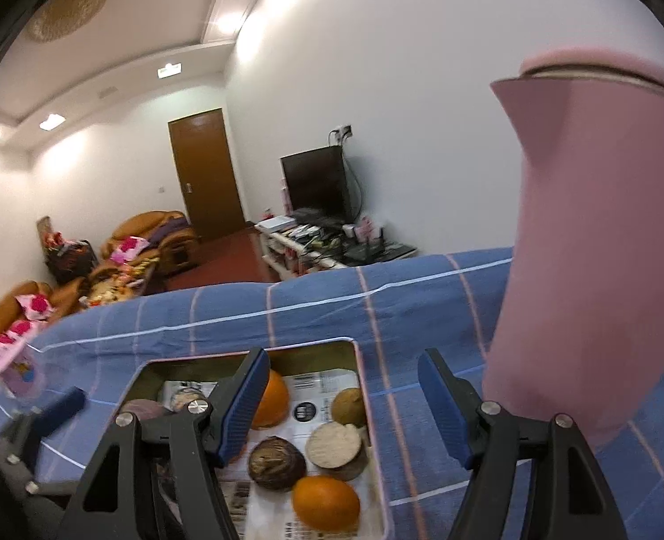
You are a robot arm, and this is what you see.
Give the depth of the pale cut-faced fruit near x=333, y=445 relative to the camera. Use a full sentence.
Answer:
The range from the camera to the pale cut-faced fruit near x=333, y=445 is 13.2 cm.
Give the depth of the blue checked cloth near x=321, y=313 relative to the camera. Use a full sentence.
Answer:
The range from the camera to the blue checked cloth near x=321, y=313 is 23.7 cm.
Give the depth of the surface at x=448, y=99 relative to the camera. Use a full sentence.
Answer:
The range from the camera to the surface at x=448, y=99 is 83.6 cm.
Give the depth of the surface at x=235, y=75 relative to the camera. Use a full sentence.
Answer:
The range from the camera to the surface at x=235, y=75 is 288.5 cm.
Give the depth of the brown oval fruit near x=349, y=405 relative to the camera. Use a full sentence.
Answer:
The range from the camera to the brown oval fruit near x=349, y=405 is 15.9 cm.
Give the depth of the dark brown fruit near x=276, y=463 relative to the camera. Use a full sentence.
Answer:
The range from the camera to the dark brown fruit near x=276, y=463 is 13.0 cm.
